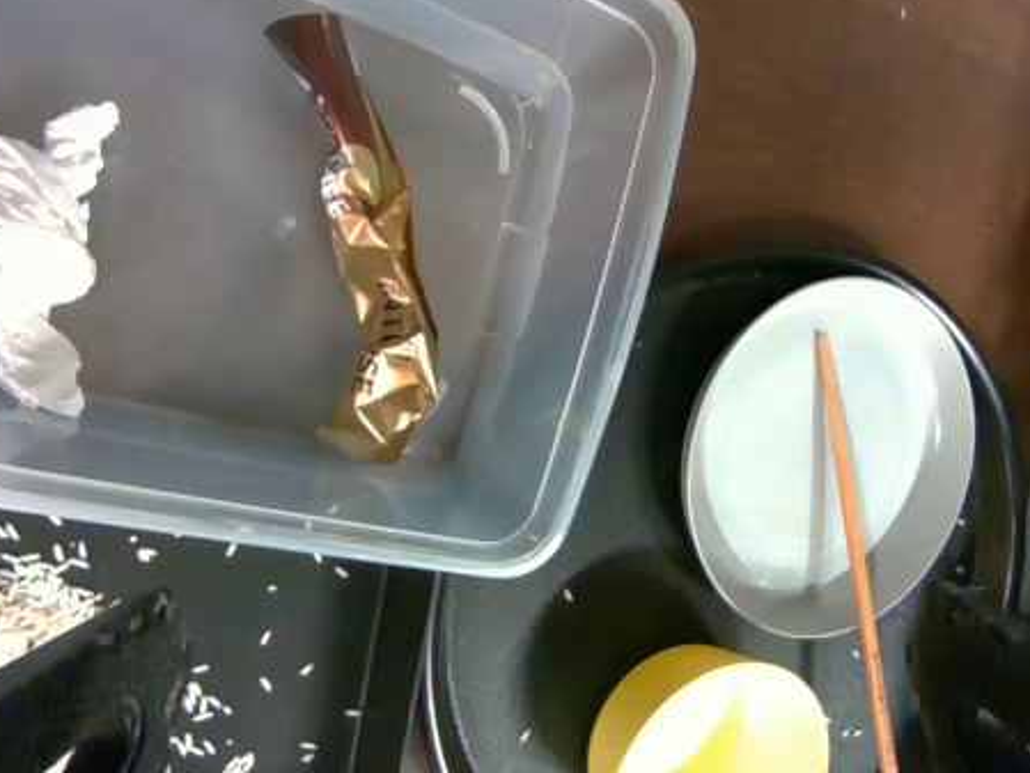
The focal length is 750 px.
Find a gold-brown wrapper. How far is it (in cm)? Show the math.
Position in the image: (393, 393)
Edge pixels: (329, 14), (387, 462)
Size in pixels = √((387 − 329)² + (462 − 14)²) = 452 px
Real size ≈ 15.8 cm
Depth = focal length × real size ÷ size in pixels = 750 × 15.8 ÷ 452 = 26.2 cm
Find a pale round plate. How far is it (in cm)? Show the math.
Position in the image: (765, 519)
Edge pixels: (770, 630), (886, 282)
Size in pixels = √((886 − 770)² + (630 − 282)²) = 367 px
Real size ≈ 18.7 cm
Depth = focal length × real size ÷ size in pixels = 750 × 18.7 ÷ 367 = 38.2 cm
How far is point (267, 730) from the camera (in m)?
0.301
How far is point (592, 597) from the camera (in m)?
0.354
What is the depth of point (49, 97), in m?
0.253
